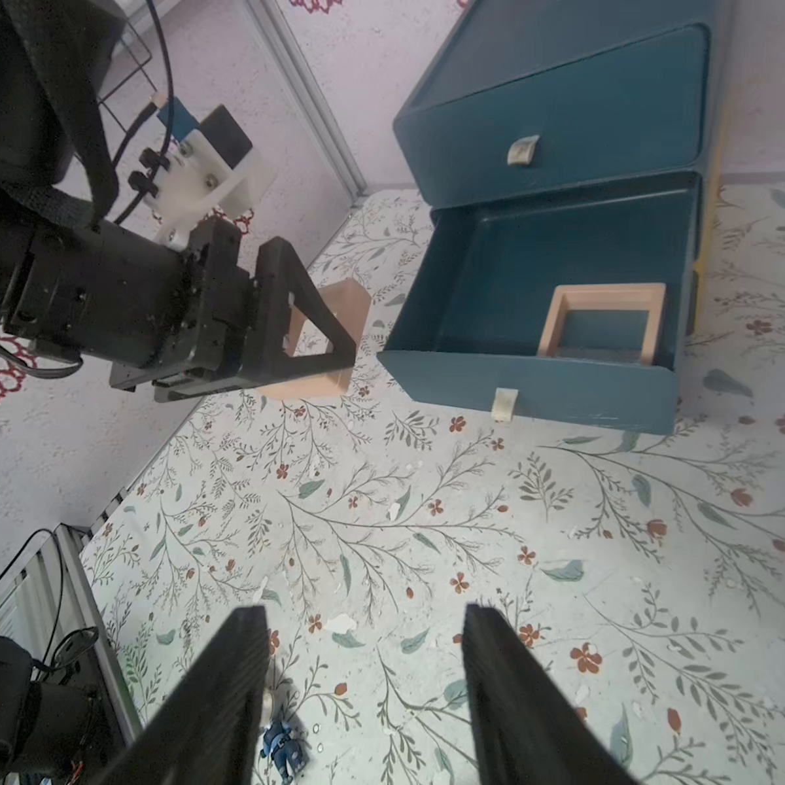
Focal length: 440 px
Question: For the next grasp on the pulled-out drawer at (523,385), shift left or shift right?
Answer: right

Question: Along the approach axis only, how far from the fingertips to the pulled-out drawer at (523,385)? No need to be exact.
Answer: around 8 inches

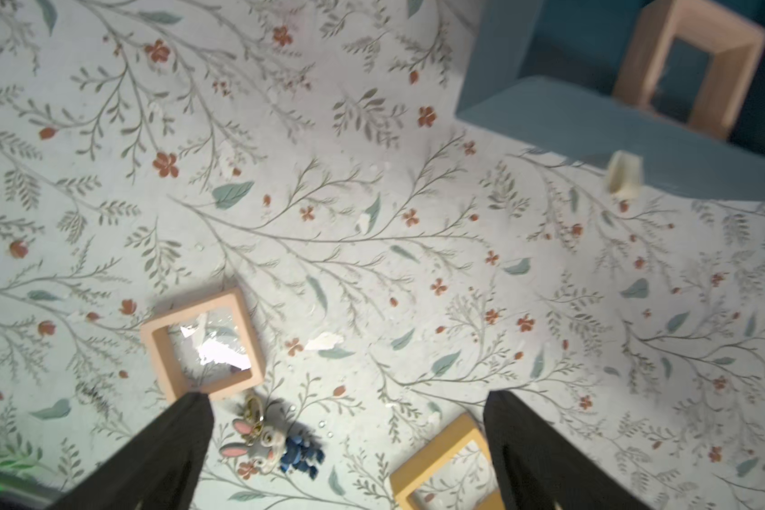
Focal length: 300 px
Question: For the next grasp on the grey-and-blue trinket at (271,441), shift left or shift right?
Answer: left

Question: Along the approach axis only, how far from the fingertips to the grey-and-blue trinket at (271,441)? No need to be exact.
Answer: around 3 inches

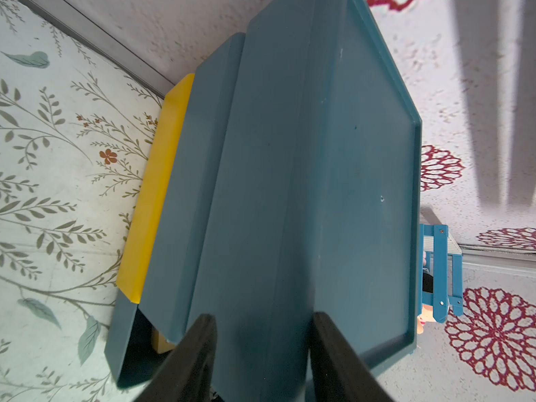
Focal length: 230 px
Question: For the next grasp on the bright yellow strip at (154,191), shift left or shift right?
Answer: left

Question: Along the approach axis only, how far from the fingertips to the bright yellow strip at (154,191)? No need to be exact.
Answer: around 5 inches

